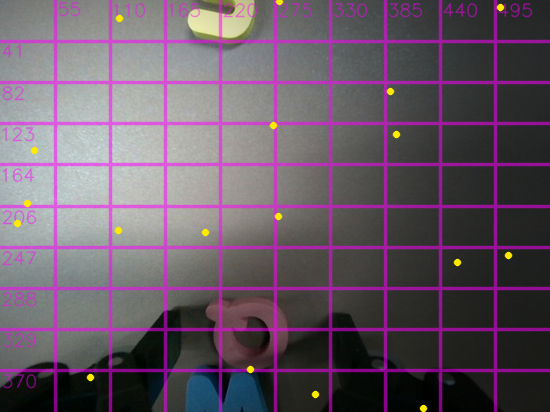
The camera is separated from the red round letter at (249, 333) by 15.1 cm.
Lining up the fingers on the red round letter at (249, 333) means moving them 0.2 cm left and 0.7 cm up.
